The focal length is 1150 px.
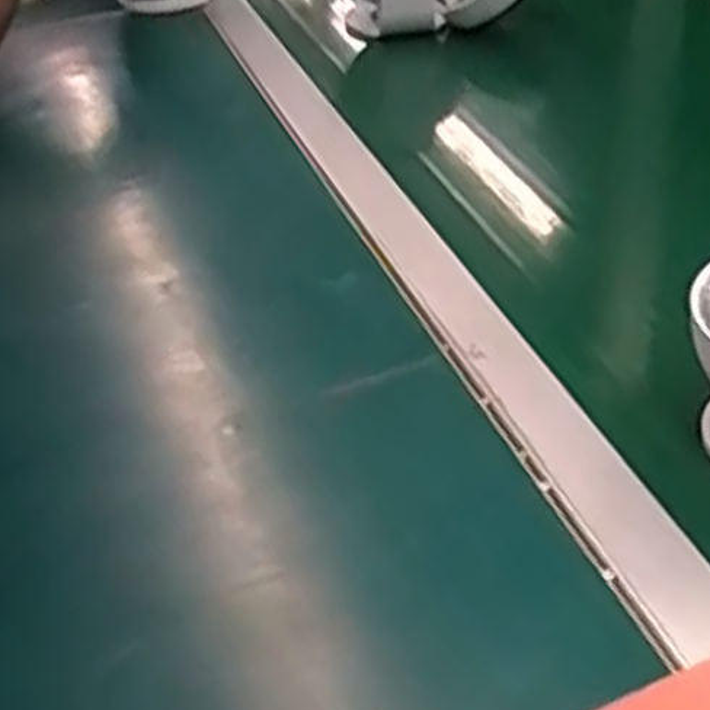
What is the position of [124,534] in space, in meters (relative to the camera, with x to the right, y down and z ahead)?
(-0.110, 0.086, 0.552)

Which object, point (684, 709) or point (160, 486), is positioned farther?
point (160, 486)

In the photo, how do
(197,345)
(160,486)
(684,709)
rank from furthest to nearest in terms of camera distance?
(197,345)
(160,486)
(684,709)

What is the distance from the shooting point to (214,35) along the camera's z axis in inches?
43.29

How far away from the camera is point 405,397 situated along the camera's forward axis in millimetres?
594

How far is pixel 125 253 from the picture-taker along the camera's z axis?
0.742 metres

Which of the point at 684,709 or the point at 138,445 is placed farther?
the point at 138,445

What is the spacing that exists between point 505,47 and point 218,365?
509mm

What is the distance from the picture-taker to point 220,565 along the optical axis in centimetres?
52.8

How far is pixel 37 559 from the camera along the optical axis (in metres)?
0.549

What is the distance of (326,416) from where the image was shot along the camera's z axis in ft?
1.964

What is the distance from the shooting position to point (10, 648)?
49.3 centimetres

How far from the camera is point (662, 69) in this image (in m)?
1.342

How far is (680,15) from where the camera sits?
1278mm

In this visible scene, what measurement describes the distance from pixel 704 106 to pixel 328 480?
3.118ft

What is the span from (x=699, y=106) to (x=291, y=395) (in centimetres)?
89.9

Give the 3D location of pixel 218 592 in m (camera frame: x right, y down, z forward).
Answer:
(-0.061, 0.107, 0.514)

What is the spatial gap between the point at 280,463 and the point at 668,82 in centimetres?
94.7

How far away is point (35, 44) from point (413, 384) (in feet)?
1.925

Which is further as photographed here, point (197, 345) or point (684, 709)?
point (197, 345)

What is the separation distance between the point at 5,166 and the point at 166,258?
21.0cm

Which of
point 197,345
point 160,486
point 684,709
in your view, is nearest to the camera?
point 684,709

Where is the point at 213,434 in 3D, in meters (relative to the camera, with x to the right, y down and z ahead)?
(-0.074, 0.042, 0.607)
